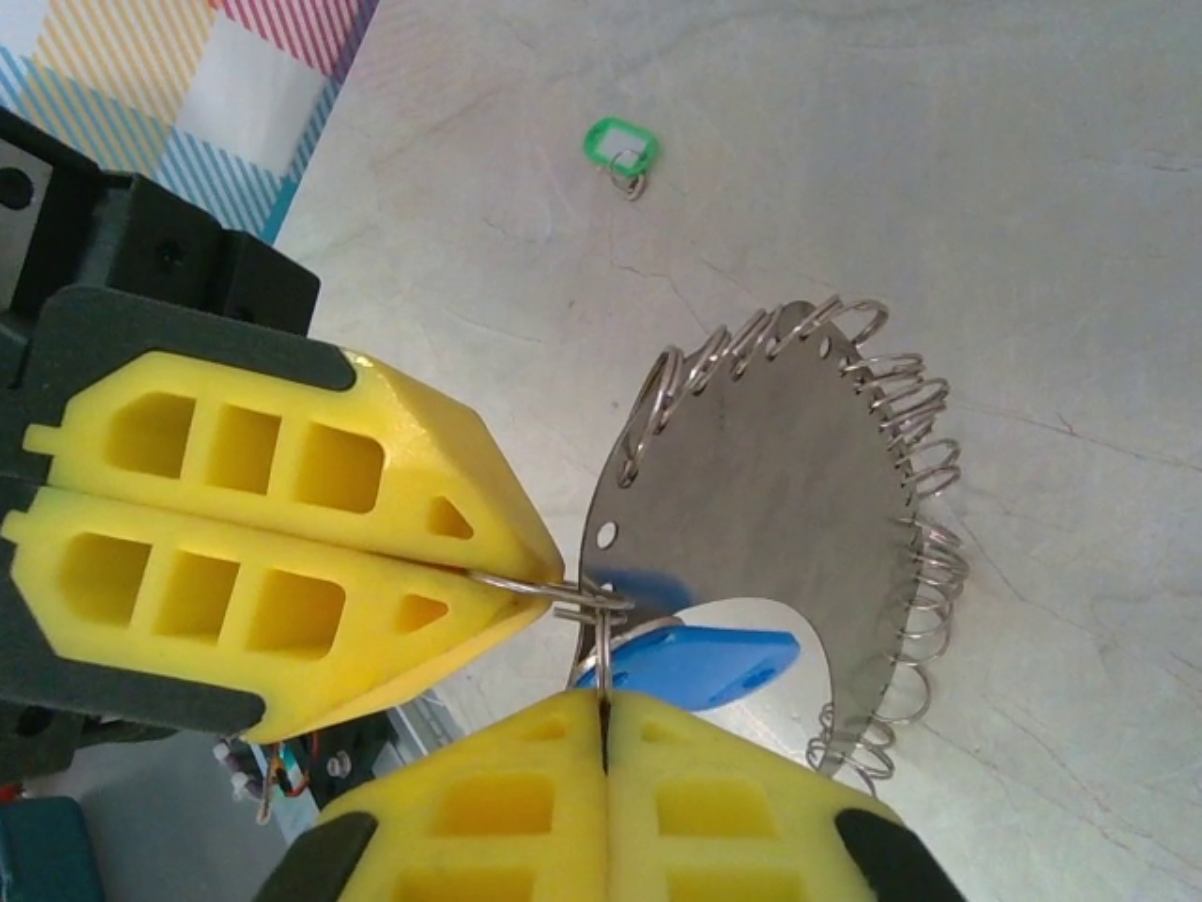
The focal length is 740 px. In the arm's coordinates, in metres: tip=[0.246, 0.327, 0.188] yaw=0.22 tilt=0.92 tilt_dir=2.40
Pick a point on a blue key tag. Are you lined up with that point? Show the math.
Blue key tag: at (705, 658)
Where the gripper would land if lowered straight down: (946, 676)
Gap right in the image ≈ -0.008 m
Gap up in the image ≈ 0.008 m
Image right, in the arm's axes = (cos(yaw), sin(yaw)) = (cos(0.22), sin(0.22)) = (0.976, 0.218)
Image up, in the arm's axes = (-sin(yaw), cos(yaw)) = (-0.218, 0.976)
Move = gap right × image right + gap up × image up = -0.008 × (0.976, 0.218) + 0.008 × (-0.218, 0.976) = (-0.010, 0.006) m
Target = tip + move = (0.246, 0.327) + (-0.010, 0.006) = (0.236, 0.333) m
Distance to move = √((-0.010)² + 0.006²) = 0.012 m
Lined up (within 0.02 m)? 0.012 < 0.02, so yes
